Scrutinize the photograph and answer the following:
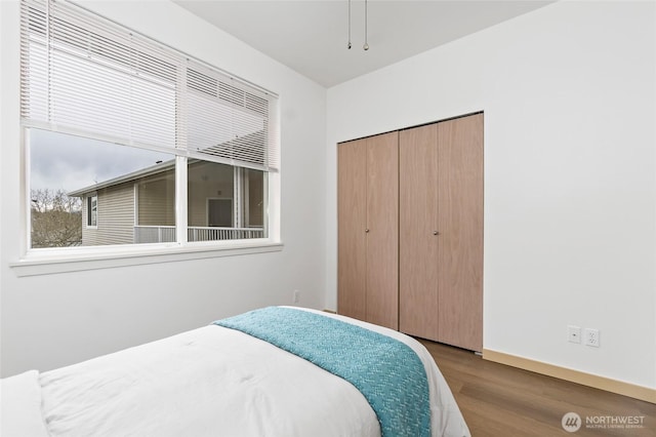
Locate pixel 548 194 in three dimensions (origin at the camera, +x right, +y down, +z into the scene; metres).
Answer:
(1.66, -0.18, 2.28)

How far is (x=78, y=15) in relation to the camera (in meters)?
1.88

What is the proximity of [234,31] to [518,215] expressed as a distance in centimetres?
283

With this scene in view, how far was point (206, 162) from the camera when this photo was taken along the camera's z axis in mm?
2668

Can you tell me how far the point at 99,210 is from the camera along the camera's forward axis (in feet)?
6.74

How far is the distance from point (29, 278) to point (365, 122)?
119 inches

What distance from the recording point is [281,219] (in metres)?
3.17

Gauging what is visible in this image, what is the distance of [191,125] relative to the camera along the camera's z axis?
248 cm

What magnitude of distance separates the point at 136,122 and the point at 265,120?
1.24 meters

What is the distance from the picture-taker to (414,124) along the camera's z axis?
2.99 m

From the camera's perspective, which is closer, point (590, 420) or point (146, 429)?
point (146, 429)

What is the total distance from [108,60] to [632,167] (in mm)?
3527

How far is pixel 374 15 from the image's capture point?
2.40 metres

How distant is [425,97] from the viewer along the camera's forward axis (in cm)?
292

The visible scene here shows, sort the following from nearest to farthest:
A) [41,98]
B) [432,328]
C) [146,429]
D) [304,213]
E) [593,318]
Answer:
1. [146,429]
2. [41,98]
3. [593,318]
4. [432,328]
5. [304,213]

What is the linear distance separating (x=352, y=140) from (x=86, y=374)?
10.0 feet

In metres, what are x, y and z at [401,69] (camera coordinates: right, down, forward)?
(0.75, -1.52, 3.09)

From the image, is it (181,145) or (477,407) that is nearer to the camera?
(477,407)

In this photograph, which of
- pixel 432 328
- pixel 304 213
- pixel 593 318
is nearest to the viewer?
pixel 593 318

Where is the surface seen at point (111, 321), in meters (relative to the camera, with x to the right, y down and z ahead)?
(-1.39, 0.66, 1.94)

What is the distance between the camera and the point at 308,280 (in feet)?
11.4

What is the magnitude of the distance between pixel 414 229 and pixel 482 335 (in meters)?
1.09
